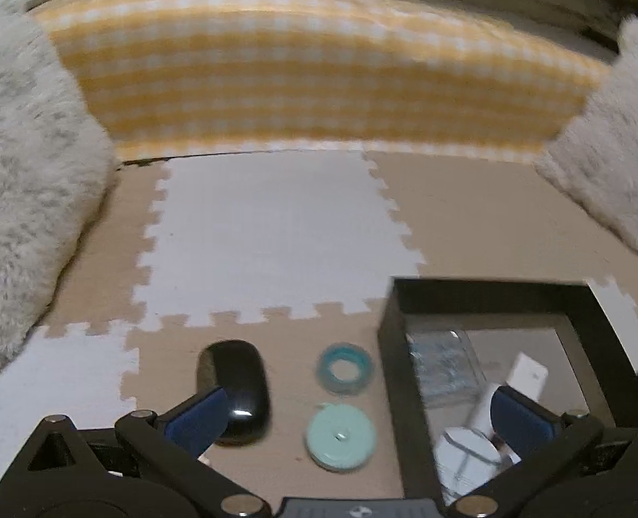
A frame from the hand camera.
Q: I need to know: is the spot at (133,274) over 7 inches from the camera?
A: Yes
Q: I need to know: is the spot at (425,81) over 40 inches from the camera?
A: No
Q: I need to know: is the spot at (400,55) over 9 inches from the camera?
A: Yes
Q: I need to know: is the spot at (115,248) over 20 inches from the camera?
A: No
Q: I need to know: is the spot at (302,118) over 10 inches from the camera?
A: Yes
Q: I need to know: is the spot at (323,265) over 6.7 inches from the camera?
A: Yes
